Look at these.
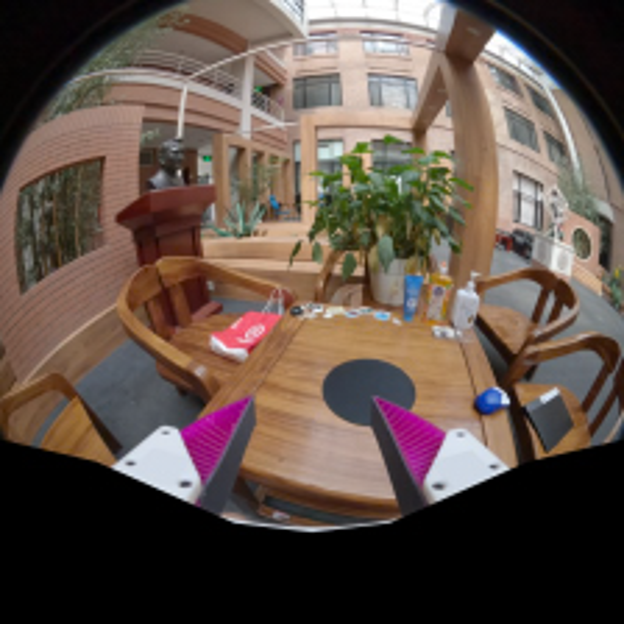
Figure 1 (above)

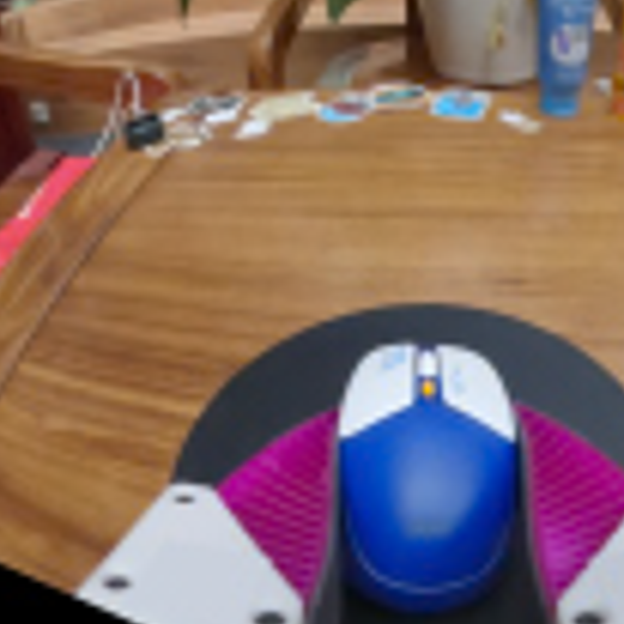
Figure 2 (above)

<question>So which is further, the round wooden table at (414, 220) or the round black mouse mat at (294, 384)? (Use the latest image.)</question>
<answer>The round wooden table</answer>
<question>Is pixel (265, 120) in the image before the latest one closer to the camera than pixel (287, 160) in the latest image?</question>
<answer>No</answer>
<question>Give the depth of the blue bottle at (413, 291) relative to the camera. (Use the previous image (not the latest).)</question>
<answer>75.3 centimeters</answer>
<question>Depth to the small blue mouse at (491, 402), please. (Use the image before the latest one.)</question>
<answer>39.8 centimeters</answer>
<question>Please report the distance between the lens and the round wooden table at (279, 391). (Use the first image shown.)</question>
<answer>52.2 centimeters</answer>
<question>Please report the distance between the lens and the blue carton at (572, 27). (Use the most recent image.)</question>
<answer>35.1 centimeters</answer>
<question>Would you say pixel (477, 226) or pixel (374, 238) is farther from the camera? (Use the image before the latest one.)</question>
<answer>Pixel (477, 226)</answer>
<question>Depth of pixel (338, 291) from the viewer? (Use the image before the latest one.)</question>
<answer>149.2 centimeters</answer>
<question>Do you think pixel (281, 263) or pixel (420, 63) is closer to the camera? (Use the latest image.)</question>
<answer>Pixel (281, 263)</answer>
